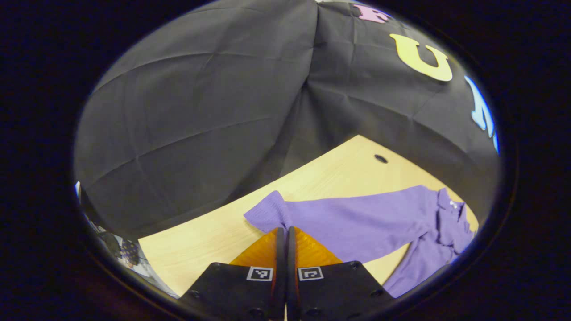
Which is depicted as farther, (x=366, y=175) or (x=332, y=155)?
(x=332, y=155)

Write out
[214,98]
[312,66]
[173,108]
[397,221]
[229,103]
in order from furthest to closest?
[312,66]
[229,103]
[214,98]
[173,108]
[397,221]

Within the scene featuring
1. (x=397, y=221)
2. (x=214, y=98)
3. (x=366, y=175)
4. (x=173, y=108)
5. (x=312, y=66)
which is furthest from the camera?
(x=312, y=66)

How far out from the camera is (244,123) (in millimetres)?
660

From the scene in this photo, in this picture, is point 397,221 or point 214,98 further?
point 214,98

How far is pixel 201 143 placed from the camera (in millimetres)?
556

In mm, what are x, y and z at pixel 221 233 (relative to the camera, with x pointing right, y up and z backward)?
(-93, -116, -168)

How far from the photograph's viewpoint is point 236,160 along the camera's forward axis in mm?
741

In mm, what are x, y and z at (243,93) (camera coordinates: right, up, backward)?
(-193, 367, -565)

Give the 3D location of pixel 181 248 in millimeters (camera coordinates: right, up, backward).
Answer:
(-150, -139, -127)

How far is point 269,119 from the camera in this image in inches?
29.58

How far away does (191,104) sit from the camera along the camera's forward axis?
43.0 cm

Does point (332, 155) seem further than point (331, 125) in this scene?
No

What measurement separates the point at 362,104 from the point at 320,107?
26.2 cm

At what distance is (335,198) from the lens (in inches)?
9.91

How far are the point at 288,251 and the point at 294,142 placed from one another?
0.96 meters

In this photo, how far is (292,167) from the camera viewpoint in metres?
1.12

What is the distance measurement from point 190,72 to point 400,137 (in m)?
0.93

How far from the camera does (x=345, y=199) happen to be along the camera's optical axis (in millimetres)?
246

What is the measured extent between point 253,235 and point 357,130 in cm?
69.5

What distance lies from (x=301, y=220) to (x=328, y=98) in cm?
74.1

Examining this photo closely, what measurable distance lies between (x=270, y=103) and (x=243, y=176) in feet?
1.65

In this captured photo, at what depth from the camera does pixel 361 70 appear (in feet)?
1.59
